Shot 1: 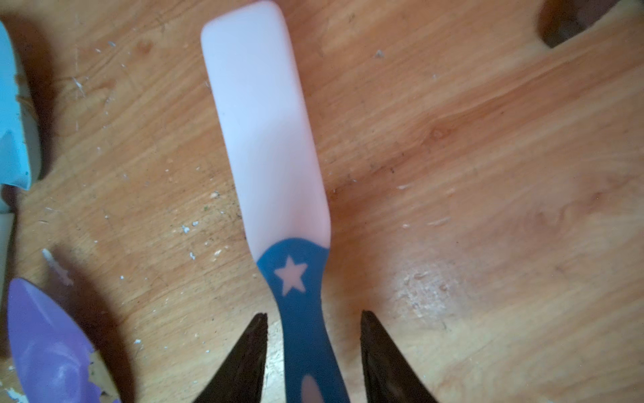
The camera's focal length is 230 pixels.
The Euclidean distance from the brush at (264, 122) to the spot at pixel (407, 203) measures 74 millimetres.
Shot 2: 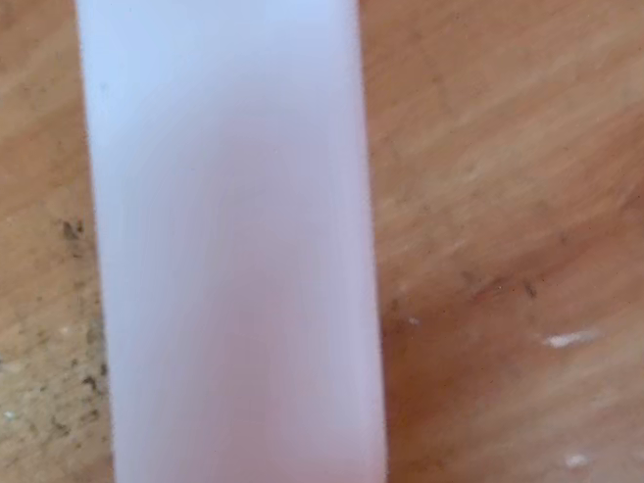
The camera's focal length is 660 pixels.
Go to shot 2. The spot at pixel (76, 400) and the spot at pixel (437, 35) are 83 millimetres apart.
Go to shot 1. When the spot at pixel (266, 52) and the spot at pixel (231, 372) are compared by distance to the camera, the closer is the spot at pixel (231, 372).
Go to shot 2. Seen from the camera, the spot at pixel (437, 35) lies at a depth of 109 millimetres.
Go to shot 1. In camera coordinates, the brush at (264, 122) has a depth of 88 millimetres.
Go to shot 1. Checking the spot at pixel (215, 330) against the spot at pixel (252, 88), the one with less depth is the spot at pixel (252, 88).
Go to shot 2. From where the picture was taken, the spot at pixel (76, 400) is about 111 millimetres away.
